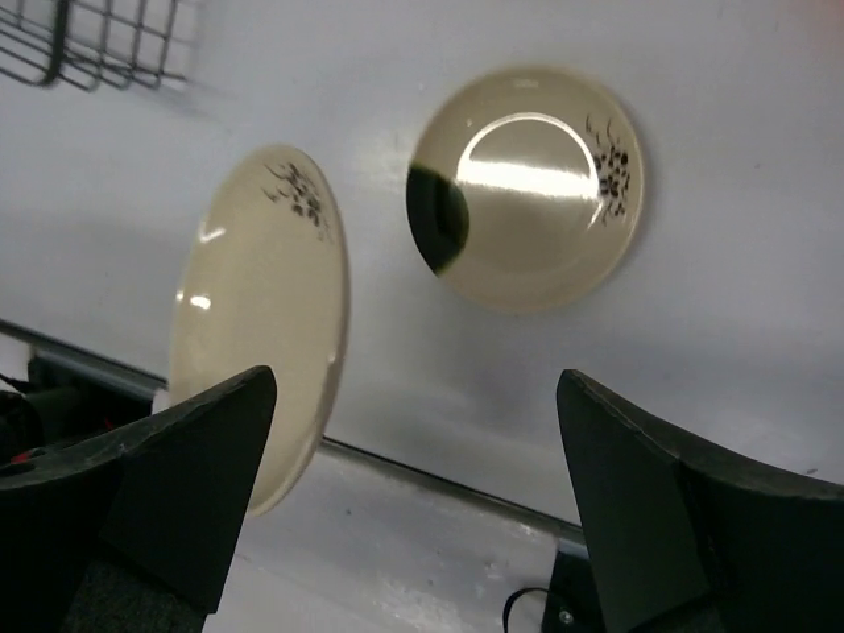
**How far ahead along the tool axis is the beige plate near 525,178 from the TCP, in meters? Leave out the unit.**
0.200

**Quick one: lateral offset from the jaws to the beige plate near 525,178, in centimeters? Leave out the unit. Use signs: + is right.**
6.4

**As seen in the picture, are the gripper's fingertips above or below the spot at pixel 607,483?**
above

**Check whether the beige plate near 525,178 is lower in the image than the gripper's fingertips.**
no

